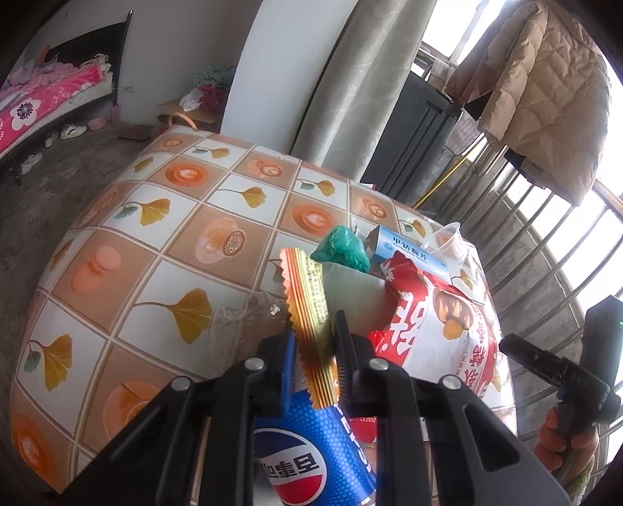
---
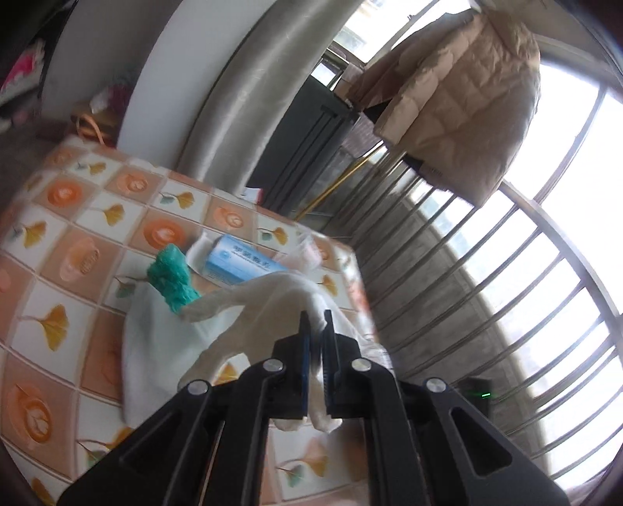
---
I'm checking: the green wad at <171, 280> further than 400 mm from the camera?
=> no
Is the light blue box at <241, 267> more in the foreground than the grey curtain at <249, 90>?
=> yes
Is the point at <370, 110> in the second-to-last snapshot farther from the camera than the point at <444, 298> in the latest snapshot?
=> no
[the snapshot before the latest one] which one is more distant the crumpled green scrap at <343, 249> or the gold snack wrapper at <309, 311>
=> the crumpled green scrap
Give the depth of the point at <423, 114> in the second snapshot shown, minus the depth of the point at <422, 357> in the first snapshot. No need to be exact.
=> 508 mm
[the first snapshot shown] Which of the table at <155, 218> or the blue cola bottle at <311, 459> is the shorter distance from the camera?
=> the blue cola bottle
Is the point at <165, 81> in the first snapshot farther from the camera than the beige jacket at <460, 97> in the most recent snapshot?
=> yes
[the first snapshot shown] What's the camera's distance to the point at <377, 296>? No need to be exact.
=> 175 mm
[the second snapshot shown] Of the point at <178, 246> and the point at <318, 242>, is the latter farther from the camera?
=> yes
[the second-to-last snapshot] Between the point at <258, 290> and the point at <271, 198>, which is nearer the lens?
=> the point at <258, 290>
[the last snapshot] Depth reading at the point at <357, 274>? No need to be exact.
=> 556 mm
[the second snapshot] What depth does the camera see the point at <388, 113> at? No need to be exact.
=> 660 mm
